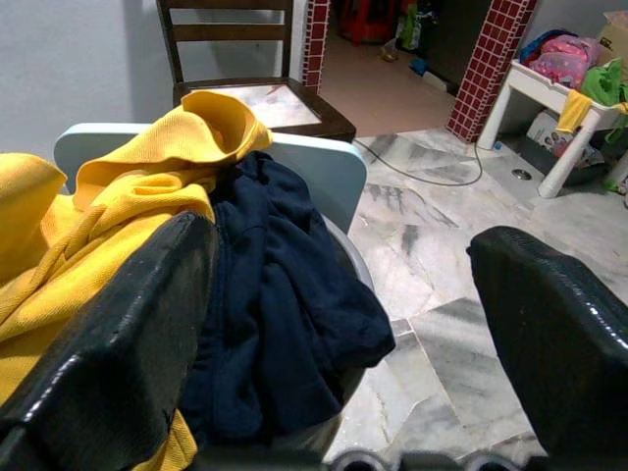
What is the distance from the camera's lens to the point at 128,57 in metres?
1.09

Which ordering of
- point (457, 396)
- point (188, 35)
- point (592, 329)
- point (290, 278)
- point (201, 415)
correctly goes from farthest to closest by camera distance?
point (188, 35)
point (457, 396)
point (290, 278)
point (201, 415)
point (592, 329)

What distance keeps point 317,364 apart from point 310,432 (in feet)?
0.15

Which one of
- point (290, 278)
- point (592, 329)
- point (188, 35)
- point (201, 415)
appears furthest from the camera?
point (188, 35)

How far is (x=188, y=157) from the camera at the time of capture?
0.28 meters

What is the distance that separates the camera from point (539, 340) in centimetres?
7.6

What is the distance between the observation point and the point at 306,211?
33.6 cm

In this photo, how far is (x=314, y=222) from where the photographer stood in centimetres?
34.9

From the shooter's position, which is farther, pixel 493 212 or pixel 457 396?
pixel 493 212

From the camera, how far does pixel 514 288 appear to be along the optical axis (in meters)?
0.08

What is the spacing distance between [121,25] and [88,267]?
1092 mm

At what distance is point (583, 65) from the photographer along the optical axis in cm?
136.4

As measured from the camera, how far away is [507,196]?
1512 millimetres

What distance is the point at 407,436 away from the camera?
85.1cm

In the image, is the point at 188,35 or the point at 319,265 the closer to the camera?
the point at 319,265

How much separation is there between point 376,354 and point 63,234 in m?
0.21

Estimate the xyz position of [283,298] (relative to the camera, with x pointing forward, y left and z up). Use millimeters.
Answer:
(253, 20, -42)

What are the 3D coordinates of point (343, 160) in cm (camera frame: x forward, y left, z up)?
(47.9, -3.5, 8.8)

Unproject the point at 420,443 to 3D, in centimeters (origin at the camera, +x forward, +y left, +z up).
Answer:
(84.5, -22.5, -44.7)

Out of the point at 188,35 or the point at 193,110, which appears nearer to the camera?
the point at 193,110

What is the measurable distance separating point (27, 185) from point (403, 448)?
2.811ft

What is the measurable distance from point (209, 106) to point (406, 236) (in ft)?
3.44

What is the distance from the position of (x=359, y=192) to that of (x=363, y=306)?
0.831ft
